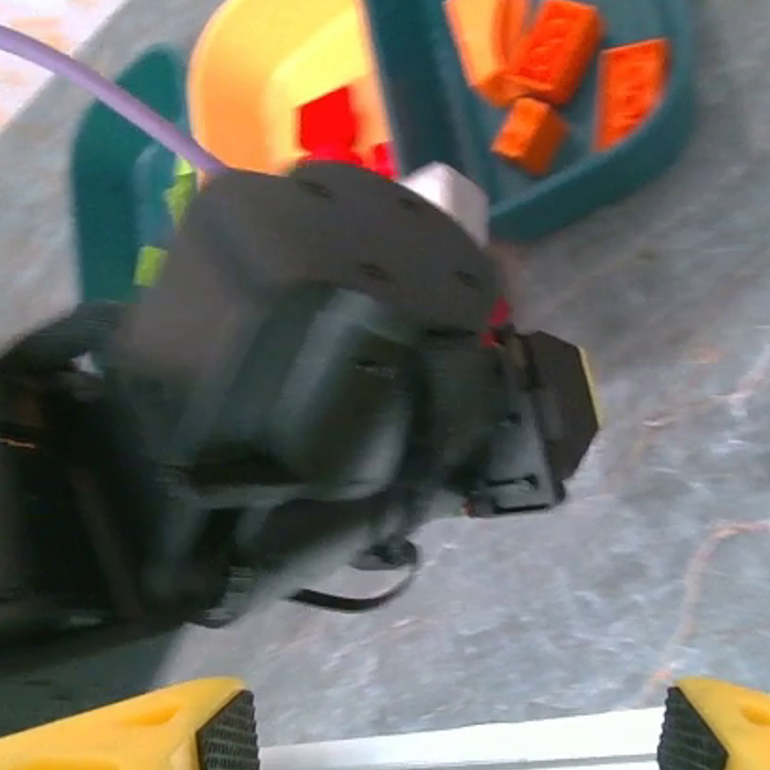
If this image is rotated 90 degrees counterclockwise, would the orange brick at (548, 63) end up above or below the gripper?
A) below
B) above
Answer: B)
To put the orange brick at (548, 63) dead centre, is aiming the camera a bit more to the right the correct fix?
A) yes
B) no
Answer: A)
